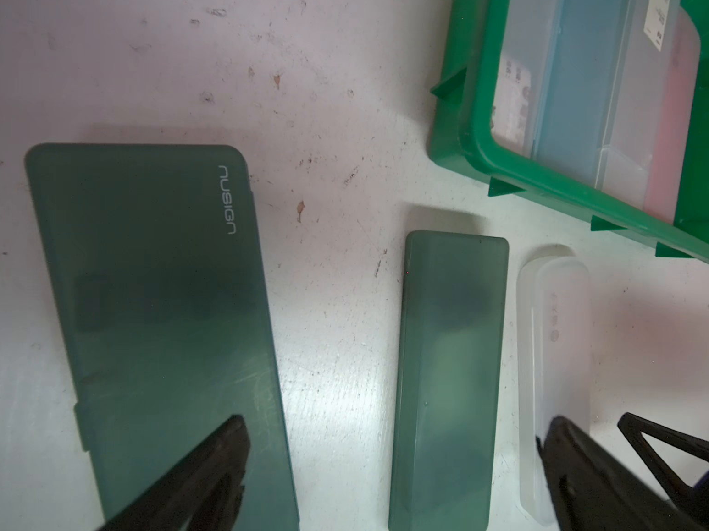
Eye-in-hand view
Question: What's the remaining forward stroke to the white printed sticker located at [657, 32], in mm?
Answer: Something like 264 mm.

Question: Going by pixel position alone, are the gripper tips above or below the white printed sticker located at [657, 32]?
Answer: The gripper tips appear below the white printed sticker located at [657, 32] in the 2D image.

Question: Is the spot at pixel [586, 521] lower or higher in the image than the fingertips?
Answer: In the image, the spot at pixel [586, 521] appears lower than the fingertips.

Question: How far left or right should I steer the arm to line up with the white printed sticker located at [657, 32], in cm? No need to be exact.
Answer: Approximately 23 cm right.

